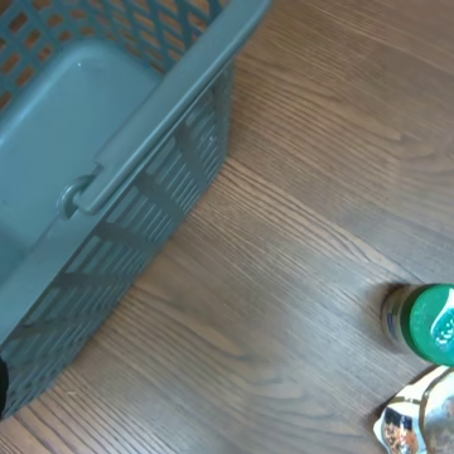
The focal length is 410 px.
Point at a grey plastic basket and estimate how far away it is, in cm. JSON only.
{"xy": [24, 121], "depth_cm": 44.4}
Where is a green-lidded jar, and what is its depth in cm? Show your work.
Pixel: (435, 315)
Edge pixels: (438, 284), (438, 363)
Size in the image = 363 − 284 = 79 px
Physical size ≈ 6.2 cm
Distance from the camera = focal length × physical size ÷ size in the image = 410 × 6.2 ÷ 79 = 32.2 cm
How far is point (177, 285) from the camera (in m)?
0.435
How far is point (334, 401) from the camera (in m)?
0.401
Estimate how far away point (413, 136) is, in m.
0.438
